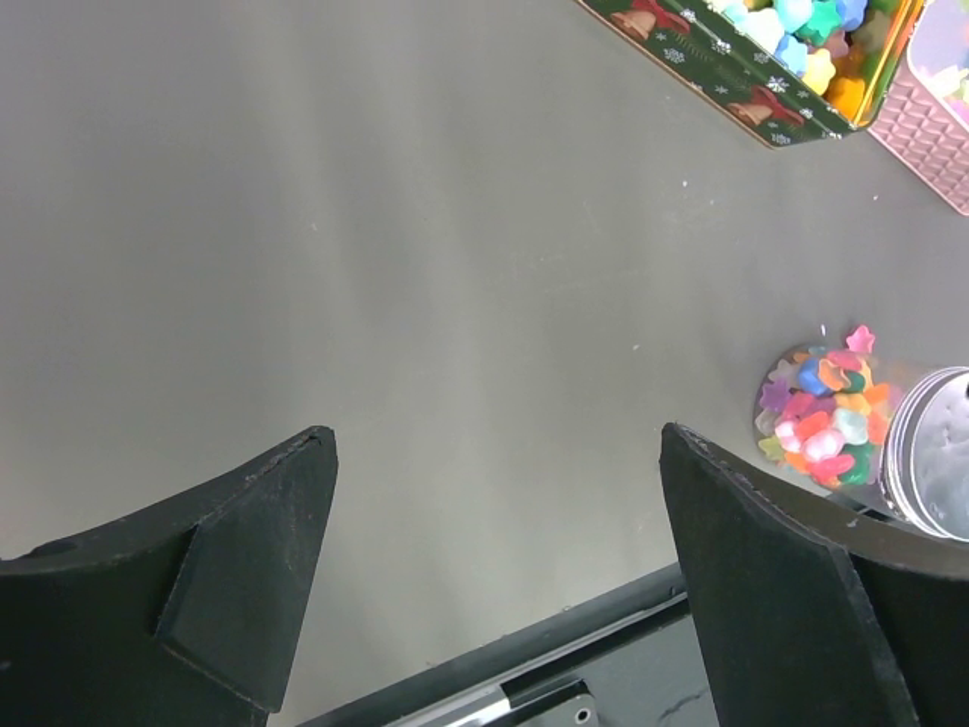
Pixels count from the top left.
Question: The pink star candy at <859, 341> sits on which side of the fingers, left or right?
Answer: Confirmed: right.

